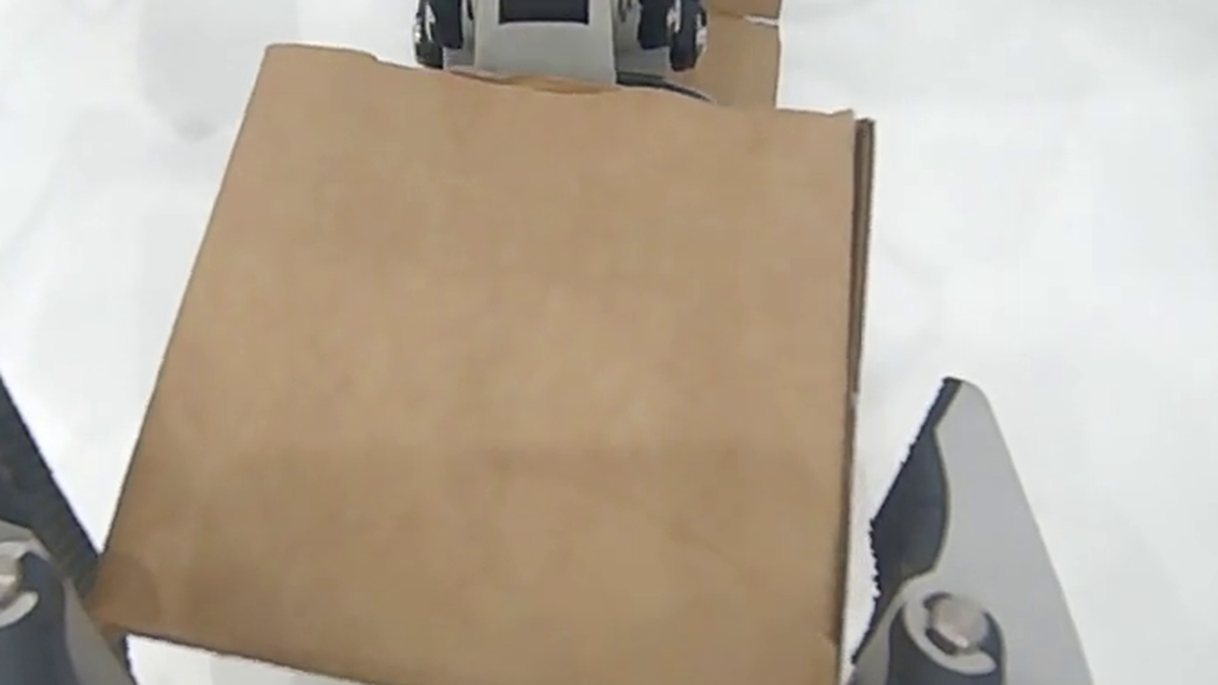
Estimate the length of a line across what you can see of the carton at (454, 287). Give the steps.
True size ~ 8.3 cm
Edge pixels: (205, 239), (856, 366)
Size in pixels = sqrt((856 - 205)**2 + (366 - 239)**2) = 663 px
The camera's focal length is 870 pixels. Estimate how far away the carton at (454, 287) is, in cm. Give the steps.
Distance from the camera = focal length * true size / size in pixels = 870 * 8.3 / 663 = 10.9 cm
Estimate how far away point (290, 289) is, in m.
0.109
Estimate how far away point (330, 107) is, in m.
0.117
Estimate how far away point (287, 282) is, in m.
0.109
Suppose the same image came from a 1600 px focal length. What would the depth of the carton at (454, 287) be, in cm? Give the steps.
Distance from the camera = focal length * true size / size in pixels = 1600 * 8.3 / 663 = 20.0 cm
